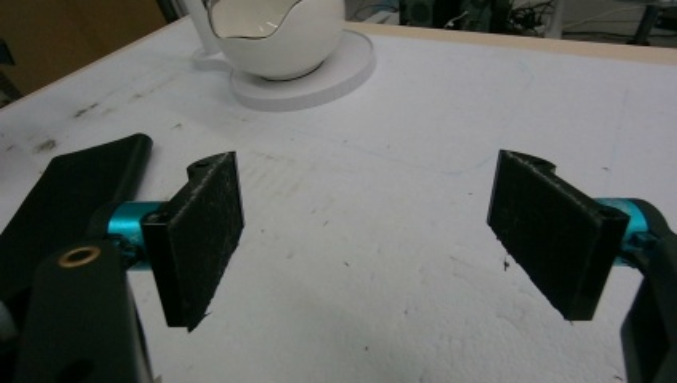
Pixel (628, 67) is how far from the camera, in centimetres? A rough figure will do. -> 29 centimetres
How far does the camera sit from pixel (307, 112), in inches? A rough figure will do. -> 13 inches
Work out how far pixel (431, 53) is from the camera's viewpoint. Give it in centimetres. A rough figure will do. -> 37 centimetres
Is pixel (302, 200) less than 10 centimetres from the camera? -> no
